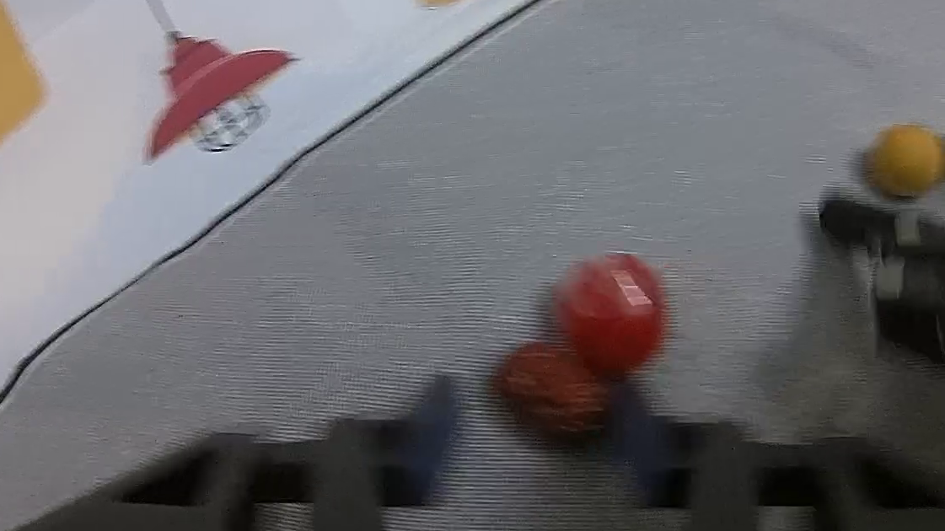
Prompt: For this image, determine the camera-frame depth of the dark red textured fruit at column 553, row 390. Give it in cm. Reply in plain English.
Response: The dark red textured fruit at column 553, row 390 sits 15.6 cm from the camera.

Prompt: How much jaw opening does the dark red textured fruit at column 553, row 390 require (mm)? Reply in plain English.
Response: For the dark red textured fruit at column 553, row 390, the width is 30 mm.

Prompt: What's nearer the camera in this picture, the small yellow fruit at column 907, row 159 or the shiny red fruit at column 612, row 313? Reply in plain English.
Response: Checking the small yellow fruit at column 907, row 159 against the shiny red fruit at column 612, row 313, the one with less depth is the shiny red fruit.

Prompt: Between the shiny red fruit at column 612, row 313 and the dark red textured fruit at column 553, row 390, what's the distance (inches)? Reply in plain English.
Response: The segment joining the shiny red fruit at column 612, row 313 and the dark red textured fruit at column 553, row 390 has a length of 1.0 in.

